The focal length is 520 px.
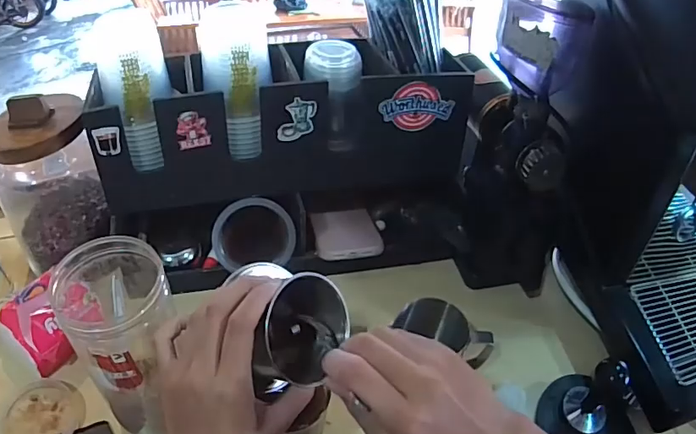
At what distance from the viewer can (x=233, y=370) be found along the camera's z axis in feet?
0.943

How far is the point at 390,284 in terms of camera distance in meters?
0.624

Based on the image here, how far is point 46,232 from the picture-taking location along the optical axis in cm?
56.1

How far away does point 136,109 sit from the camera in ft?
1.598

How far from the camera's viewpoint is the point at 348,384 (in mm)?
256

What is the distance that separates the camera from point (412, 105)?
1.782ft

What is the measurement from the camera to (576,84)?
0.514m

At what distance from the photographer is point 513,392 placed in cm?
52.2

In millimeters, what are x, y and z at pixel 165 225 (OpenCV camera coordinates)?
(-229, 9, 628)

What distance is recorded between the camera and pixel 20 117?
0.479 meters
